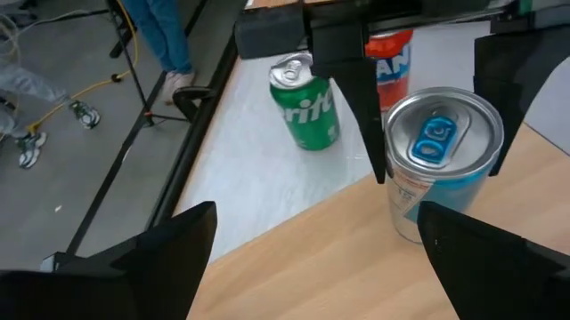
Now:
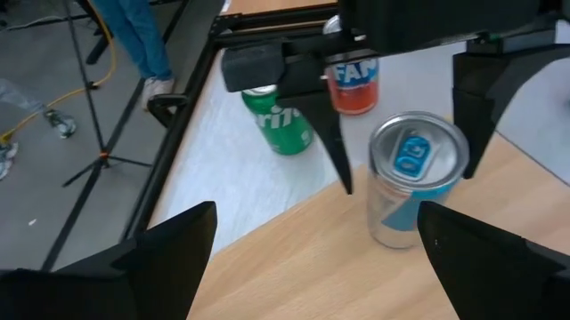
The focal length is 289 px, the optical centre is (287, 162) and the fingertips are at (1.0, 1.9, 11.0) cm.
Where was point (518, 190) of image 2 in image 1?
[559, 195]
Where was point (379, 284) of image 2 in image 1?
[407, 282]
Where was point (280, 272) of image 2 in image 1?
[305, 268]
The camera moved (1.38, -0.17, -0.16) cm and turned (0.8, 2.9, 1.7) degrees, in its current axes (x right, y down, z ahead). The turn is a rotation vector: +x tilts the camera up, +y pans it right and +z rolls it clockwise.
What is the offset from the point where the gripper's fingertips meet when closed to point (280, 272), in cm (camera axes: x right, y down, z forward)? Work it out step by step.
In image 1: (305, 268)
Lens distortion: small
Without the rotation = (305, 268) rotated by (-0.8, -2.9, -1.7) degrees = (294, 272)
Shift in x = 294 - 280 = 14 px
Pixels from centre = 294 - 287 = 7 px
Depth = (focal length * move right - pixels from centre * move ahead) / shift = (289 * 1.38 - 7 * (-0.16)) / 14 = (398.82 - (-1.12)) / 14 = 399.94 / 14 = 28.6 cm
Right of the camera = (x - centre x) * depth / focal length = (280 - 287) * 28.6 / 289 = -0.7 cm
Down from the camera = (y - centre y) * depth / focal length = (272 - 162) * 28.6 / 289 = 10.9 cm
Offset = (right, down, depth) - fingertips = (-0.7, 10.9, 28.6) - (1.0, 1.9, 11.0) = (-1.7, 9.0, 17.6) cm
If I closed now, would that point be between the fingertips? no
